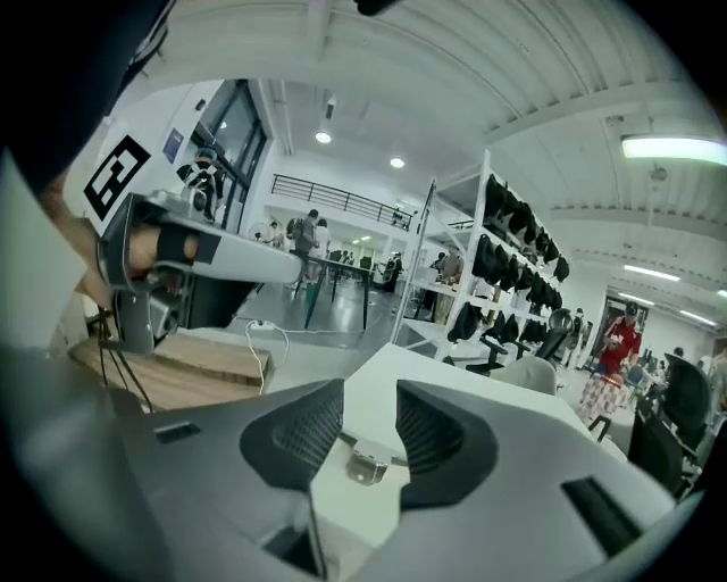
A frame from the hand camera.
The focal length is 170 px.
Question: How far from the camera would you say pixel (518,280) is, in m? Digits only.
Answer: 1.046

Question: depth of pixel (476,169)
Answer in m. Digits only.
Answer: 0.898

Question: Which has more distance from the camera: pixel (484,235) or pixel (508,326)?
Answer: pixel (508,326)

Question: Is pixel (241,359) more in the foreground than pixel (501,181)? Write 1 for yes and 0 for no.
Answer: 0

Question: Looking at this photo, what's the depth of pixel (452,181), in m? Digits only.
Answer: 1.130

